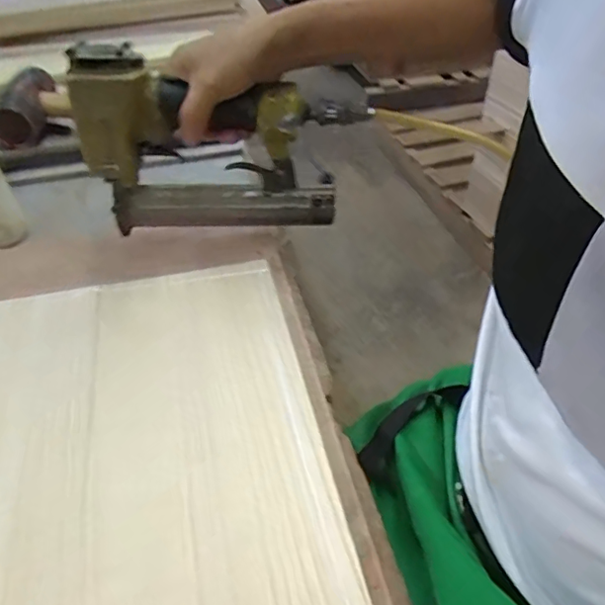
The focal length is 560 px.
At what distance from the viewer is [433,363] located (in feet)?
4.734

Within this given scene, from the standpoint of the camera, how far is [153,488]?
343 mm

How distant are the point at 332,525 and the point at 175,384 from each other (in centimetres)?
15.8

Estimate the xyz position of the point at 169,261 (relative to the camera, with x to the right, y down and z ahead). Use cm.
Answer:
(-12.8, -4.0, 53.7)

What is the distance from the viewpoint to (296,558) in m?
0.308

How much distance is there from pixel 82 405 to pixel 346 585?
0.717 feet

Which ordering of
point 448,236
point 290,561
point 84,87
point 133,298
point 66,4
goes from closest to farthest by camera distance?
point 290,561 < point 84,87 < point 133,298 < point 66,4 < point 448,236

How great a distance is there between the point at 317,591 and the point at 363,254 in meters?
1.484

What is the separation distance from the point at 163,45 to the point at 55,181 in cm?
55.5

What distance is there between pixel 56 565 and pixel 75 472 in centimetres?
6.0

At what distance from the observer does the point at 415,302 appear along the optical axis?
59.84 inches

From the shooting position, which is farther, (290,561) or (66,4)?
(66,4)

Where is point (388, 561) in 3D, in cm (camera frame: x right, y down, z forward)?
(5.1, 15.2, 32.8)

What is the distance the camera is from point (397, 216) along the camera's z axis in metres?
1.904

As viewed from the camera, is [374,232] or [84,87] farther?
[374,232]

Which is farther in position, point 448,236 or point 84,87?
point 448,236

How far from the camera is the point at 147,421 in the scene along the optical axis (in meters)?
0.385

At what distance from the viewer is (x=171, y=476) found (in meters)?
0.349

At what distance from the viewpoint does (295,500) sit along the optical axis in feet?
1.095

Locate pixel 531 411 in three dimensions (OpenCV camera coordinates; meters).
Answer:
(0.110, 0.053, 0.268)

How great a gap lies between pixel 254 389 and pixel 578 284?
0.818 feet

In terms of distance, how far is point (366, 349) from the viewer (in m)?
1.421

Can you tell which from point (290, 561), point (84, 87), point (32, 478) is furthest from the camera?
point (84, 87)
